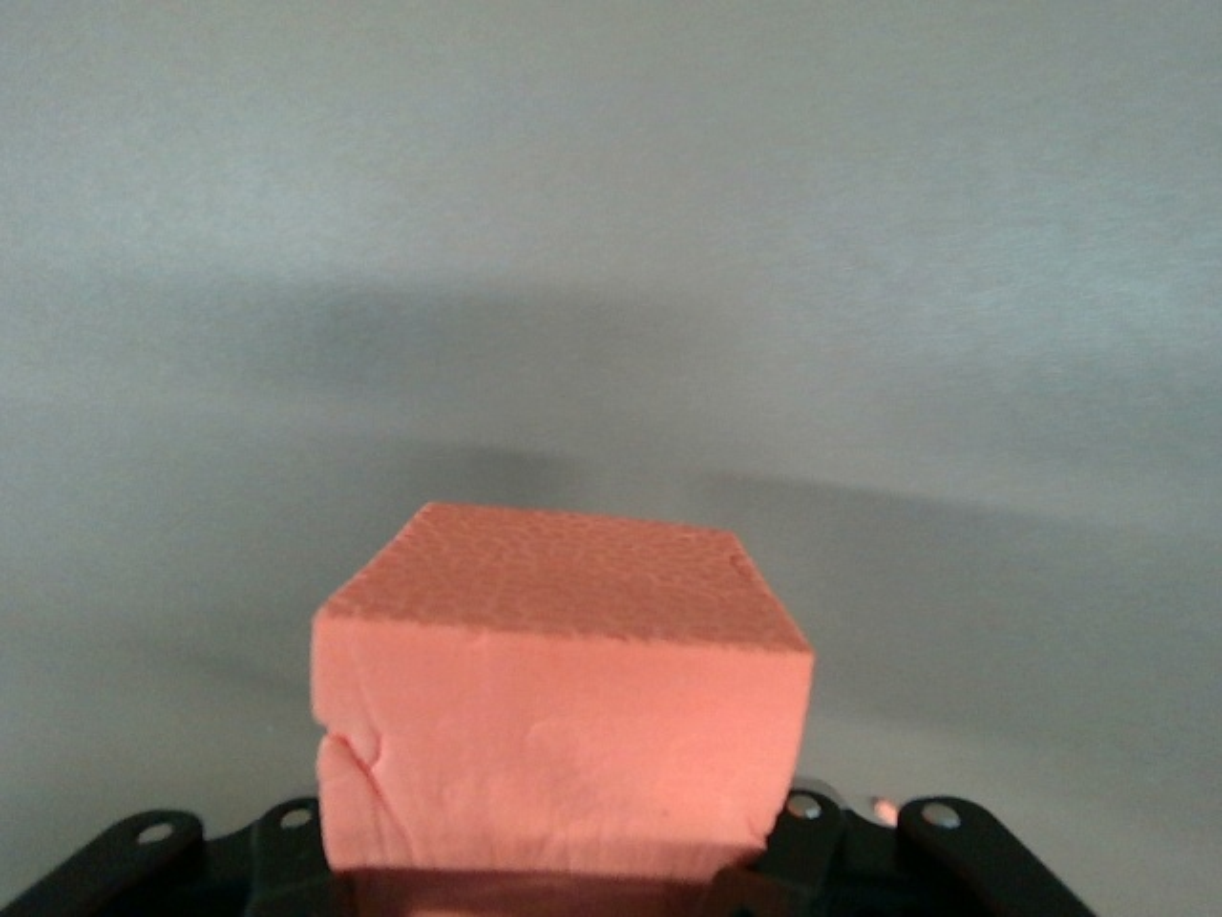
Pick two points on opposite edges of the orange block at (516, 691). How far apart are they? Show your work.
Physical size ≈ 6.2 cm
Endpoints: (311, 687), (806, 699)
Size in pixels = √((806 − 311)² + (699 − 687)²) = 495 px
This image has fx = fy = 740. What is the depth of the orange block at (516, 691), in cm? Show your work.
Depth = focal length × physical size ÷ size in pixels = 740 × 6.2 ÷ 495 = 9.3 cm
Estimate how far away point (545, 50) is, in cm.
20.9
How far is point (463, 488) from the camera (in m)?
0.240
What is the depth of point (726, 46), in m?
0.203
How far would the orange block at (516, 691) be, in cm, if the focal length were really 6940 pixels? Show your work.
Depth = focal length × physical size ÷ size in pixels = 6940 × 6.2 ÷ 495 = 86.9 cm
